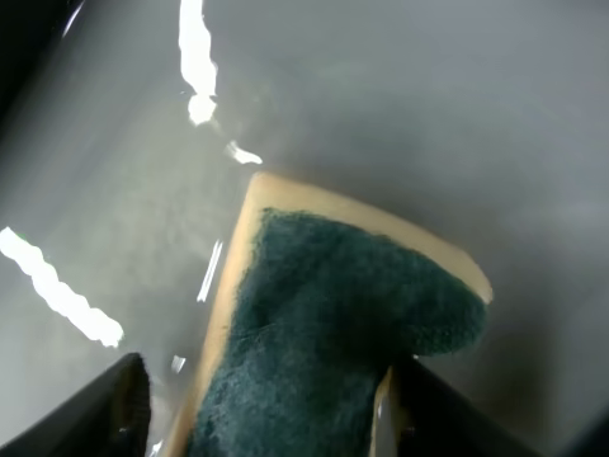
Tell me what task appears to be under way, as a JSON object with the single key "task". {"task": "handling a sponge-like pad on a shiny grey surface, possibly to wipe it"}
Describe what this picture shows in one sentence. A tan-edged, sponge-like pad with a dark green face sits between dark gripper fingers over a shiny grey surface with bright reflections.
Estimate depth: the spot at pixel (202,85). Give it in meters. 0.099m
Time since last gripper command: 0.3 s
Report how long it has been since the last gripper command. 0.3 s
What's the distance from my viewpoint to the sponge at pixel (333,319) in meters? 0.081m
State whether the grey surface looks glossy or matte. Glossy, with bright reflections
